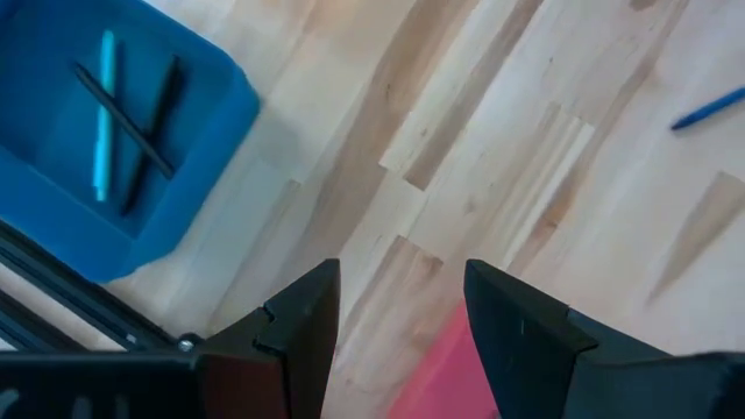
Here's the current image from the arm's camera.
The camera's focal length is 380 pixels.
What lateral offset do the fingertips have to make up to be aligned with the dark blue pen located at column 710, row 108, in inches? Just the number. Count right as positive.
9.6
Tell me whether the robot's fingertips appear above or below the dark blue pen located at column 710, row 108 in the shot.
below
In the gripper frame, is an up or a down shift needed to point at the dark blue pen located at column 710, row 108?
up
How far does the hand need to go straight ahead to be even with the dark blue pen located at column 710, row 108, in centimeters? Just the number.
19.8
